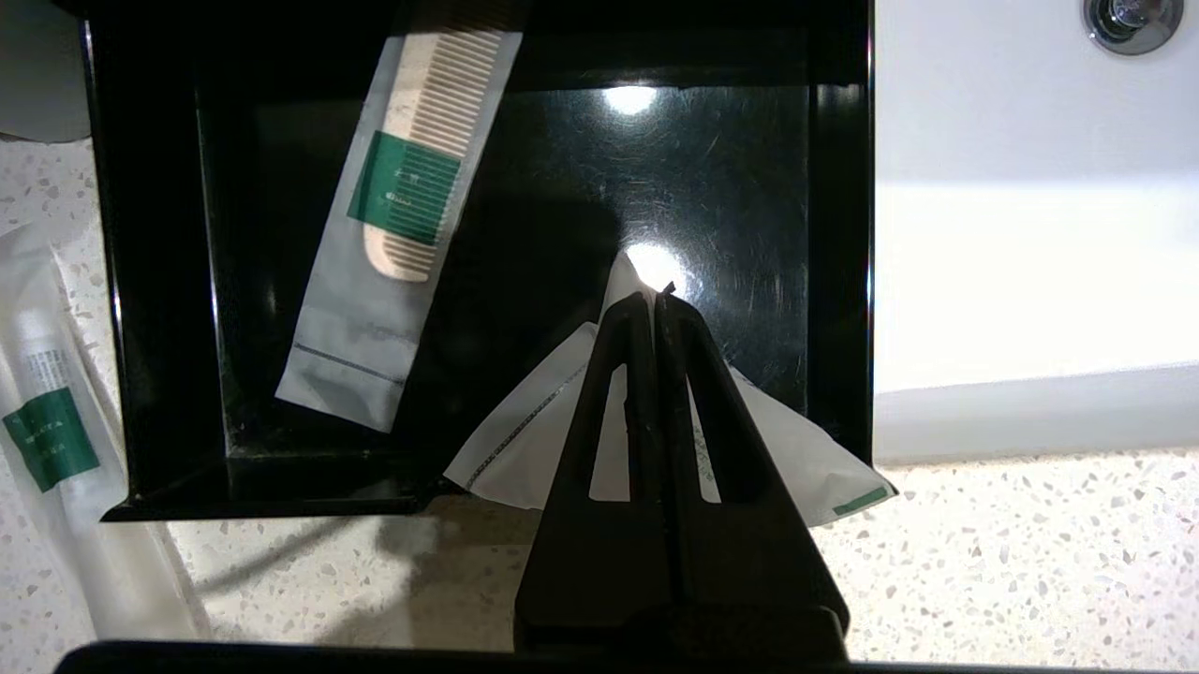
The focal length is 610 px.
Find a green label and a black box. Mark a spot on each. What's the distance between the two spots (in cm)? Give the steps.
Green label: pixel (47, 422), depth ≈ 19.4 cm
Black box: pixel (160, 282), depth ≈ 17.5 cm
Offset in the image plane ≈ 6.7 cm
Depth offset = 19.4 - 17.5 = 1.9 cm
Total distance = sqrt(offset in the image plane^2 + depth offset^2) = sqrt(6.7^2 + 1.9^2) = 7.0 cm
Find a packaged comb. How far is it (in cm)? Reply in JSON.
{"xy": [403, 215], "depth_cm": 18.9}
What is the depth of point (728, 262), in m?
0.195
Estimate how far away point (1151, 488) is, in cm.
21.3
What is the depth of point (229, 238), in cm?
19.4
